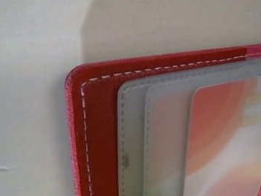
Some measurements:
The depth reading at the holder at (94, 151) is 74 millimetres.
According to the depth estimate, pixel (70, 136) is 72 millimetres from the camera.
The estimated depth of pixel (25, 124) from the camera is 70 millimetres.
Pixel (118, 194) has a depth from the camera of 82 millimetres.
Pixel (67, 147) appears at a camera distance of 76 millimetres.
